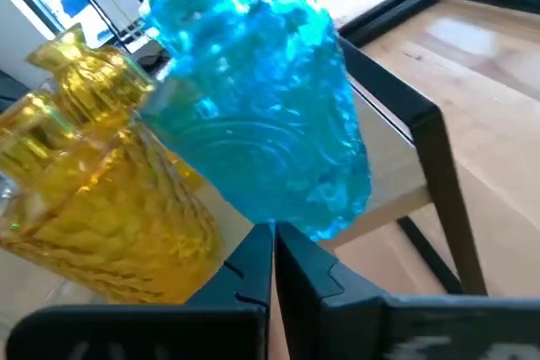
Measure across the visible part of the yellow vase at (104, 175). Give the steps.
Real span ≈ 6.8 cm
Endpoints: (56, 272), (131, 122)
Apparent span = sqrt((131 - 56)^2 + (272 - 122)^2) = 168 px
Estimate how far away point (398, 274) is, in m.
0.253
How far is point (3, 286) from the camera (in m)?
0.255
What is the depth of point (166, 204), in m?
0.136
